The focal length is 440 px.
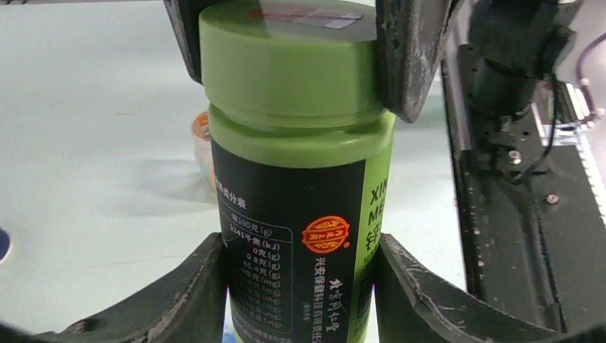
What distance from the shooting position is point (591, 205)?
1.315 feet

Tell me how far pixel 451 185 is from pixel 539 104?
0.487 ft

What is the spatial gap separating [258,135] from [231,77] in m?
0.014

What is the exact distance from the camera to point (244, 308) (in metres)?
0.085

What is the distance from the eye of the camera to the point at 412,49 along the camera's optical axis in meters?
0.087

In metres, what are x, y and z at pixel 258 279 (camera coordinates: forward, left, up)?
(0.119, 0.012, -0.030)

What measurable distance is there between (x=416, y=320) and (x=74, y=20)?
756 mm

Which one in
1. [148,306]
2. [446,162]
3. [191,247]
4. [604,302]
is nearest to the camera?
[148,306]

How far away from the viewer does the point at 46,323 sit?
386 mm

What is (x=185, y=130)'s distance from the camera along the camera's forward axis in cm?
51.6

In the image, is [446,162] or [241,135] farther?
[446,162]

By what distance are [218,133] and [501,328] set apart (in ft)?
0.238

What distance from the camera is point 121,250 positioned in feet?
1.397

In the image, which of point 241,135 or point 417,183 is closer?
point 241,135

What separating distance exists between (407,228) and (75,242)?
33.1 cm

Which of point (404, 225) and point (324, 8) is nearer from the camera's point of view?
point (324, 8)

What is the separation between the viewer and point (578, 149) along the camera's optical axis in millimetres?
442

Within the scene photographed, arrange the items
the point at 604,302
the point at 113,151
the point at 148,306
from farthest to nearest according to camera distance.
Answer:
the point at 113,151 > the point at 604,302 > the point at 148,306

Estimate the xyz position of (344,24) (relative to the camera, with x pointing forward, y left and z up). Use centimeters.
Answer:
(9.9, -0.9, 3.3)

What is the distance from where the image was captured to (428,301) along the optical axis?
88mm

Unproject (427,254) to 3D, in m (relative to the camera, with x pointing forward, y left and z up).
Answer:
(0.393, -0.114, -0.077)

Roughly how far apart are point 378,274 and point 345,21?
0.070 m

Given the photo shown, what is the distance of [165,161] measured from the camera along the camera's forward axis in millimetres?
490
